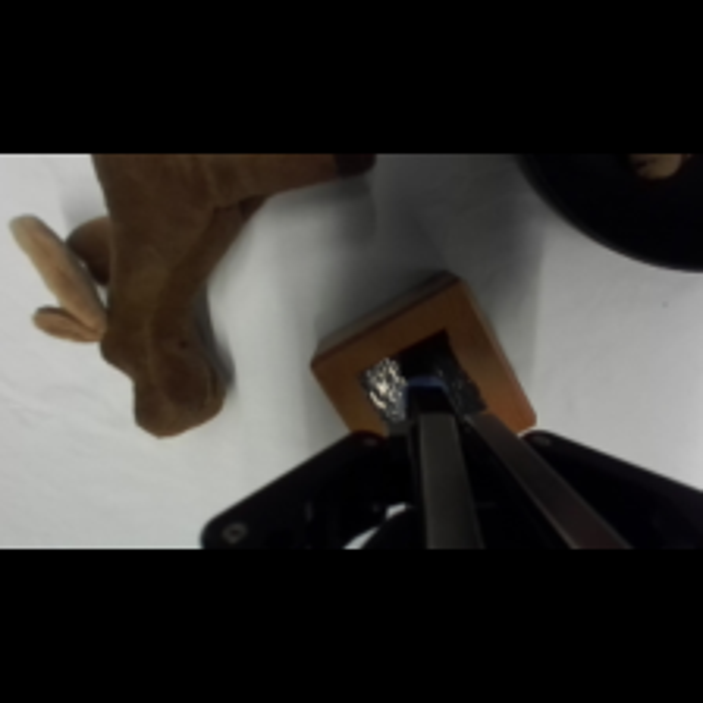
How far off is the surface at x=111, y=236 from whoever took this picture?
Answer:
0.173 m
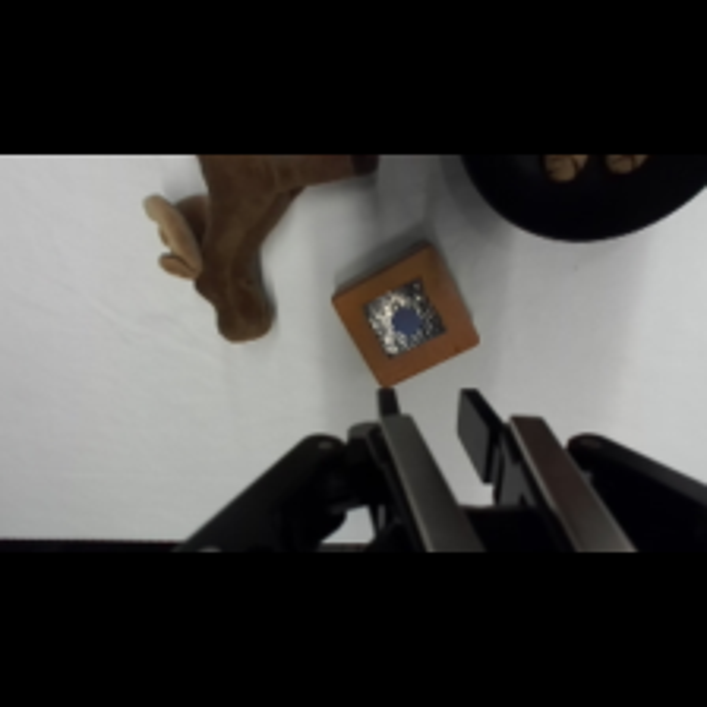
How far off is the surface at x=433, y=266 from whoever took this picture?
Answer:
0.290 m
